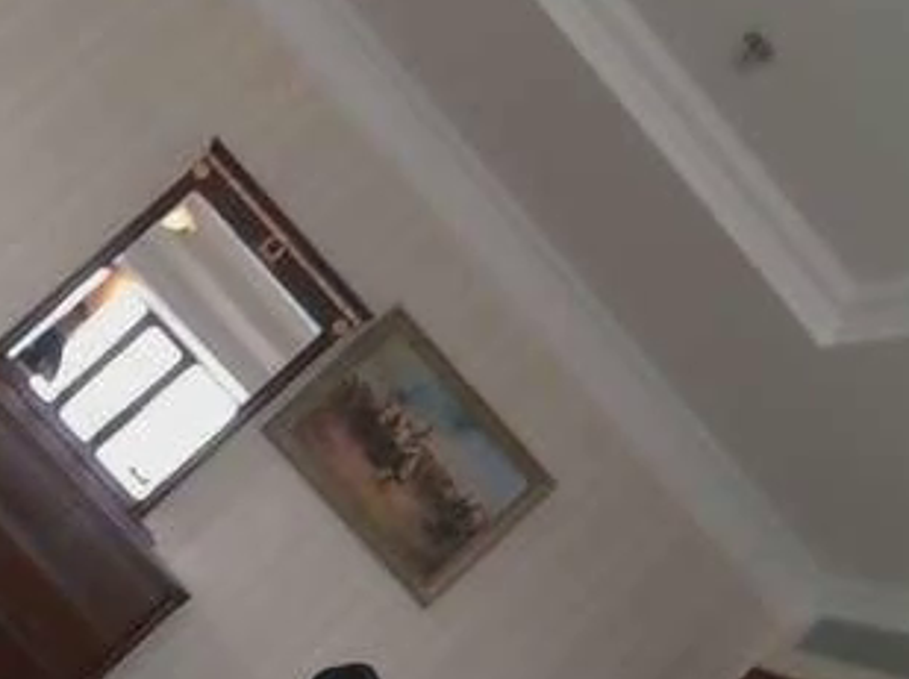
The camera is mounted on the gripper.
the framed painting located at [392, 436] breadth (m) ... 0.810
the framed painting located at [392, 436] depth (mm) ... 3797
